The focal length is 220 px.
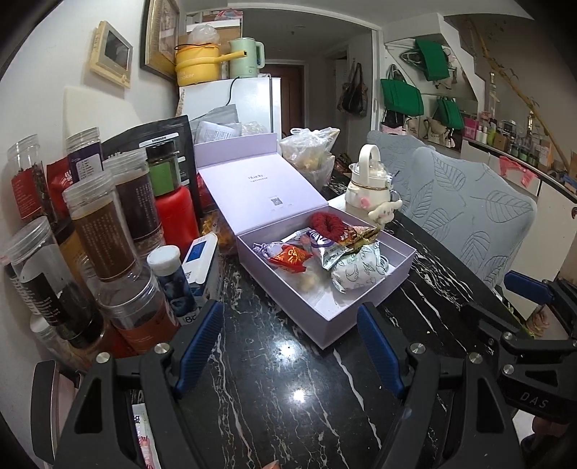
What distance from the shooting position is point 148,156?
9.53 inches

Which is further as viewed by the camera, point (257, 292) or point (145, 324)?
point (257, 292)

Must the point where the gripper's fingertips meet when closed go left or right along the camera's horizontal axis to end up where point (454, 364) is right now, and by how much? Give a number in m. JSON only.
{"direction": "right", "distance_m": 0.067}

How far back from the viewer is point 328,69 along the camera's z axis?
249.7 centimetres

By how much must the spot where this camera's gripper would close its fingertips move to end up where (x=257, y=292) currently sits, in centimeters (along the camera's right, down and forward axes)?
(-4.7, 4.0, 21.0)

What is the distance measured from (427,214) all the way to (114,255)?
2.345 feet

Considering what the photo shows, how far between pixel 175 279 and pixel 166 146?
19.8 cm

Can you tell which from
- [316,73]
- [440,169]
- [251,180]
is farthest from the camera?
[316,73]

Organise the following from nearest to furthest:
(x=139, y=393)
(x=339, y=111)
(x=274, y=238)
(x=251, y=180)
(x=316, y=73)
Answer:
(x=139, y=393) < (x=274, y=238) < (x=251, y=180) < (x=339, y=111) < (x=316, y=73)

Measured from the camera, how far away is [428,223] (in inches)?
21.91

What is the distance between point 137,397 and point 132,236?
200mm

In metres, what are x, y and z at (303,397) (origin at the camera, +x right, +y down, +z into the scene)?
(0.018, 0.167, 0.200)

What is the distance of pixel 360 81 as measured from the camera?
1768 mm

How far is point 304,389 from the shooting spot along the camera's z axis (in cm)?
20.9

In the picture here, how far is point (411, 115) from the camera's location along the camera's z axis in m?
1.595

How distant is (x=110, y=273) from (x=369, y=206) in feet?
1.379

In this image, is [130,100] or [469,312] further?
[130,100]

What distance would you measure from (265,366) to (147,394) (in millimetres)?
211

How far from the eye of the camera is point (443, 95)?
1.625 meters

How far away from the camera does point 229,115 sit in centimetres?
58.0

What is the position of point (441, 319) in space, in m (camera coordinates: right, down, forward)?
(0.240, 0.118, 0.270)

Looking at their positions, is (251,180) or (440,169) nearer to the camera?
(251,180)

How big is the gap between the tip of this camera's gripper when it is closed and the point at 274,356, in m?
0.155

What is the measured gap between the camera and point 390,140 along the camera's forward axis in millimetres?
913

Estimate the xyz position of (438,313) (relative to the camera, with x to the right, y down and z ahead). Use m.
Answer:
(0.241, 0.110, 0.281)

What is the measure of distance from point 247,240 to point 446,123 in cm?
253.9

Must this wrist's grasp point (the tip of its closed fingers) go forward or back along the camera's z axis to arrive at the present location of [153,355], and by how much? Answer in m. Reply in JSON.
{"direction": "back", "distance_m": 0.065}
